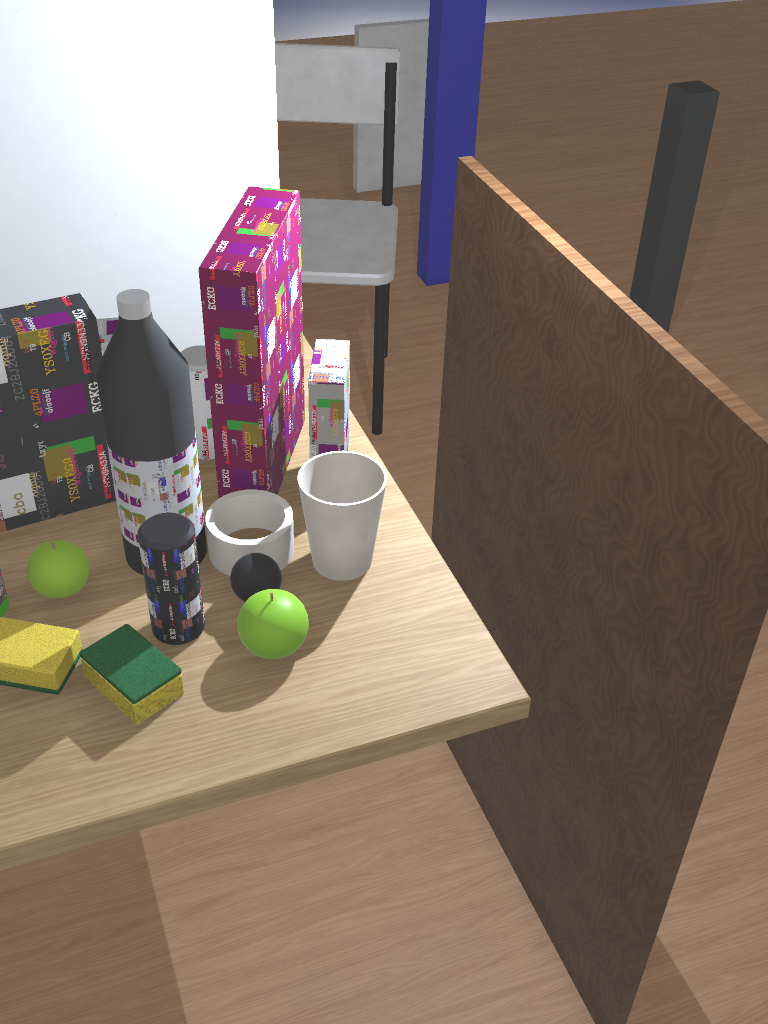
I'd like the distance from the camera to the box located at (329, 397). Give it in inches. Use a full sentence. From the lens, the box located at (329, 397) is about 46.7 inches away.
distance camera the point at (238, 481)
Give it in inches. Use a full sentence. The distance between the lens and the point at (238, 481) is 48.8 inches.
what is distance of the can located at (172, 578) to the camera
Give it in inches. Use a full sentence. From the viewpoint of this photo, the can located at (172, 578) is 41.3 inches away.
How much distance separates the camera from the cup located at (342, 524), in inches? Use a full sentence. The range from the camera to the cup located at (342, 524) is 44.3 inches.
Which of the point at (250, 114) or the sponge located at (132, 673) is the shorter distance from the camera? Use a full sentence. For the point at (250, 114) versus the sponge located at (132, 673), closer to the camera is the sponge located at (132, 673).
